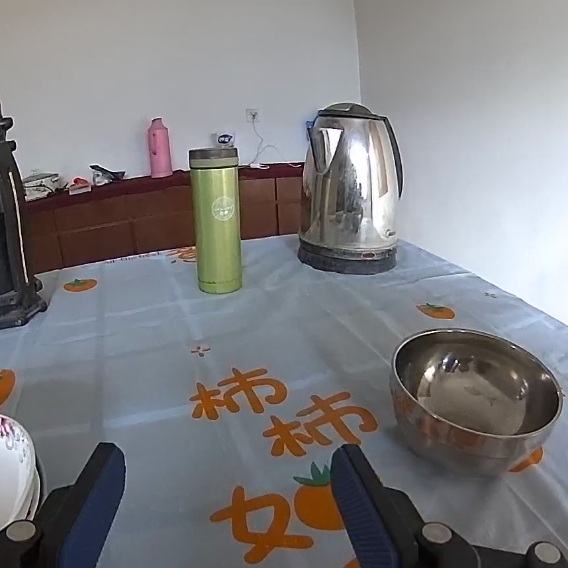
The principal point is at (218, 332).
What is the camera-relative position of the green bottle, in millimetres, with the axes x right, y up, z backward?
(-12, 211, -455)
